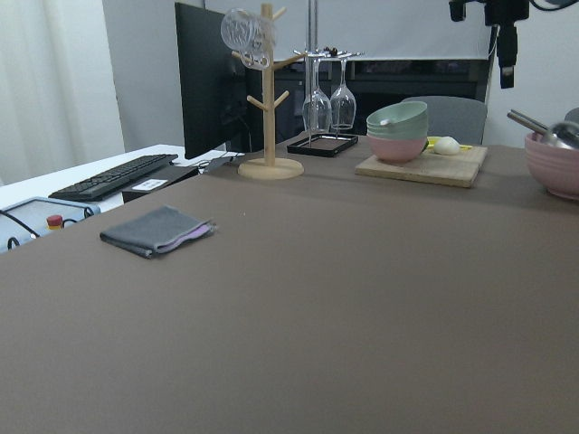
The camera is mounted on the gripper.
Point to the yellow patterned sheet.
not in frame
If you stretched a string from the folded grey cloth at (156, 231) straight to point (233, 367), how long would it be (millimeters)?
353
